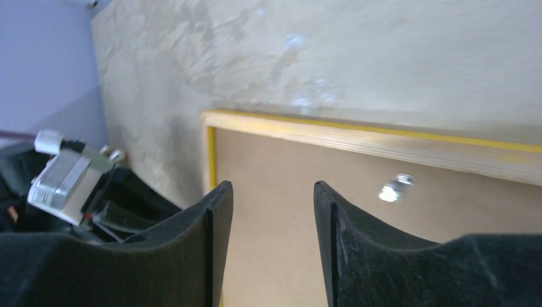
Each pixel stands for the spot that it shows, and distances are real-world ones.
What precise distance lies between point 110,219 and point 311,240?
0.199 m

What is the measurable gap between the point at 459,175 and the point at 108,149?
667 millimetres

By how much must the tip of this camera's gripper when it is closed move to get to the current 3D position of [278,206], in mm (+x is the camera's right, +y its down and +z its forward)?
(4, 29, 109)

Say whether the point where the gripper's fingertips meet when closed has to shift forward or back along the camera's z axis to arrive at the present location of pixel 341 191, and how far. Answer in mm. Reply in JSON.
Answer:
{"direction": "forward", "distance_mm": 58}

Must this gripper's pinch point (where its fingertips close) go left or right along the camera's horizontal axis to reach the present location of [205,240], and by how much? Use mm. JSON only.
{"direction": "left", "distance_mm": 21}

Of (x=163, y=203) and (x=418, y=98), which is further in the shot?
(x=163, y=203)

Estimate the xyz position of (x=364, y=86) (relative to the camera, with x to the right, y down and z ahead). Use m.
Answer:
(0.061, -0.049, 0.190)

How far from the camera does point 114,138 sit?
1.932 ft

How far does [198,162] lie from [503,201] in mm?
311

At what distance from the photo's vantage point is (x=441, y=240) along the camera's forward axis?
16.6cm

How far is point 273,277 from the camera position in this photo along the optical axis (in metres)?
0.283

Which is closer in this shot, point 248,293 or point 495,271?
point 495,271

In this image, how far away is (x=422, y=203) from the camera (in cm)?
17.0

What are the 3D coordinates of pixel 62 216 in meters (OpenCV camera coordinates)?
(-0.199, 0.054, 0.256)

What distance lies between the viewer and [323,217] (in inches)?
4.65

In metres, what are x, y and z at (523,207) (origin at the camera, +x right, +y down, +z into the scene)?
(0.123, 0.024, 0.136)

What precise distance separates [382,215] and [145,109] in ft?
1.330

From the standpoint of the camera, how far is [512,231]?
0.463 ft

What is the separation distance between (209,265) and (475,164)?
0.135 meters

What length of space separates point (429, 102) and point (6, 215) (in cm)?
39.8

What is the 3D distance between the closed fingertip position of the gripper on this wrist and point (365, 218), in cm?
6.5

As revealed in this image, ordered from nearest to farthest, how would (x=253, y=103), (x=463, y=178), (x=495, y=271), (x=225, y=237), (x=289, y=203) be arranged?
(x=495, y=271) → (x=225, y=237) → (x=463, y=178) → (x=289, y=203) → (x=253, y=103)

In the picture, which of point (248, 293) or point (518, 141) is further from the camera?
point (248, 293)

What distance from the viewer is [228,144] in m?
0.292

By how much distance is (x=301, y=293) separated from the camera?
26.1 cm

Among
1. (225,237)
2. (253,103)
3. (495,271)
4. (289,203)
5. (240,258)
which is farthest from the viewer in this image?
(240,258)

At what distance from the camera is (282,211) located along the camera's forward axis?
0.842ft
